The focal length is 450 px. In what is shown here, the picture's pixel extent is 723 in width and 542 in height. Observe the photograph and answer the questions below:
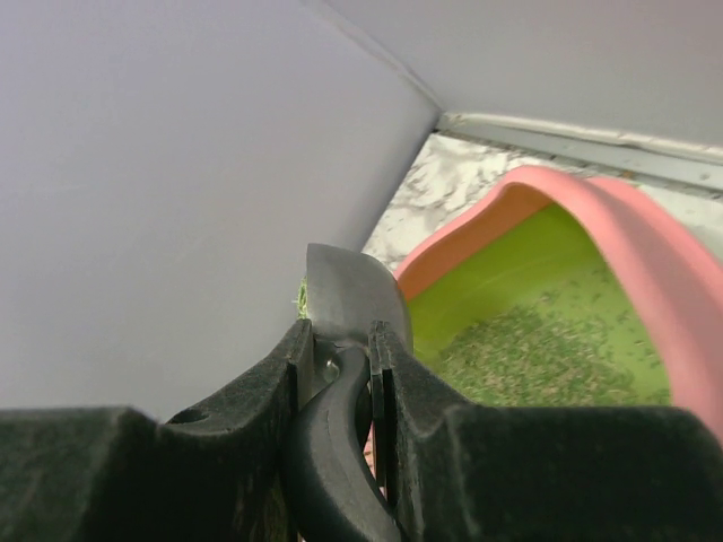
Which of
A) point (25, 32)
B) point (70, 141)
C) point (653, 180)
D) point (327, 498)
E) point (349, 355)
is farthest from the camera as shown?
point (70, 141)

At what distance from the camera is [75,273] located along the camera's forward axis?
586mm

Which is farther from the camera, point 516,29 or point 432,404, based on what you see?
point 516,29

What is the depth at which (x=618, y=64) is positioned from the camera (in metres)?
0.325

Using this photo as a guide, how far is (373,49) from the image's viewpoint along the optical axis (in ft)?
1.993

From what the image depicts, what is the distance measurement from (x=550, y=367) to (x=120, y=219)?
21.36 inches

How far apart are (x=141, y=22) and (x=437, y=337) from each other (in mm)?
495

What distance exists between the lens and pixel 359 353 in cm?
11.3

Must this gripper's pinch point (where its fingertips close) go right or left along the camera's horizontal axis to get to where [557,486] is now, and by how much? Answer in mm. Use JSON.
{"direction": "right", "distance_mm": 20}

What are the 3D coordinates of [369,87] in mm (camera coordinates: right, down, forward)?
(9, -268, 640)

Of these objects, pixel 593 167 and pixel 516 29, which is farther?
pixel 593 167

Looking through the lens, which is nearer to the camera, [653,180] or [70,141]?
[653,180]

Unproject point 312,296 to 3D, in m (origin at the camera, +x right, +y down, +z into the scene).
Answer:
(-0.018, 0.008, 0.157)

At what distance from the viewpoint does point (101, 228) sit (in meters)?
0.577

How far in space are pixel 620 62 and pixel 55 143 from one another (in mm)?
589

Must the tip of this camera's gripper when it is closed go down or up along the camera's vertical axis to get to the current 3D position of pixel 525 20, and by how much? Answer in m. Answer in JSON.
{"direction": "up", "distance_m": 0.213}

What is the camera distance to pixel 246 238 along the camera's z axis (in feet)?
2.162

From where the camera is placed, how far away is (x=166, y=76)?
53.9 centimetres

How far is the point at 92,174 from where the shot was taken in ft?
1.802

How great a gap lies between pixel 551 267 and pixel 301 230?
0.395m

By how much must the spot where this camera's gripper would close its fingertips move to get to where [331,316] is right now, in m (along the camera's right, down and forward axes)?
(-0.004, -0.003, 0.001)

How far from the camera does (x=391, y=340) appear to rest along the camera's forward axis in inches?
4.73

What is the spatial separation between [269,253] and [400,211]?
0.686 feet

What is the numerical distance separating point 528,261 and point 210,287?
46.2cm

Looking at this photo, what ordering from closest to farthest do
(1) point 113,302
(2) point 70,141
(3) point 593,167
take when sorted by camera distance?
(3) point 593,167
(2) point 70,141
(1) point 113,302

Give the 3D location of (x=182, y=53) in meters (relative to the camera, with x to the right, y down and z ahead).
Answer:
(-0.221, -0.267, 0.537)

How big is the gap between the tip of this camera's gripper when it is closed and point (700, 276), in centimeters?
21.1
